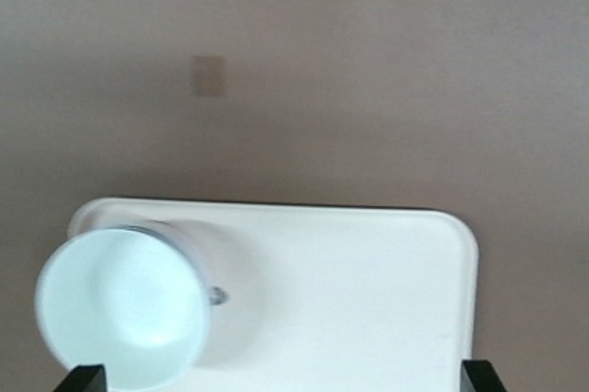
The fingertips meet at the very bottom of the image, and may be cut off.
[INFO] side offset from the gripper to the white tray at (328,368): 0.5 in right
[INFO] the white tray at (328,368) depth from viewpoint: 18.4 in
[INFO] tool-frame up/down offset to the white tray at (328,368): 5.4 in down
